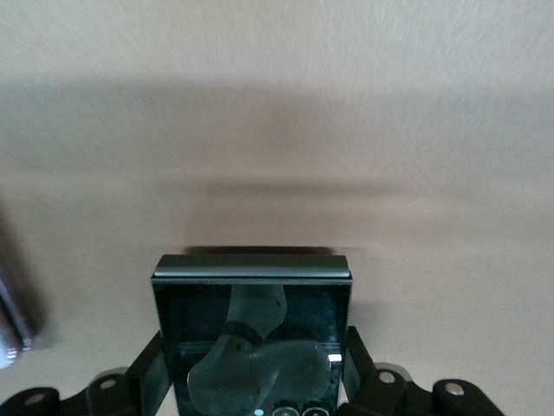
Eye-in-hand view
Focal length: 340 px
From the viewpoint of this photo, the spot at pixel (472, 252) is 137 mm away.
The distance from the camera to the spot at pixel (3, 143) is 121 mm.
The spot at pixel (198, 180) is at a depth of 126 mm.
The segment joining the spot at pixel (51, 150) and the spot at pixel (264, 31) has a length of 88 mm.
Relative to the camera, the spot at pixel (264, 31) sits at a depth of 107 mm.
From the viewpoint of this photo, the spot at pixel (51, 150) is 122 mm away.
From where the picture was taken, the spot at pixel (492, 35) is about 107 mm away.
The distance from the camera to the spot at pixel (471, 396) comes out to 96 mm.
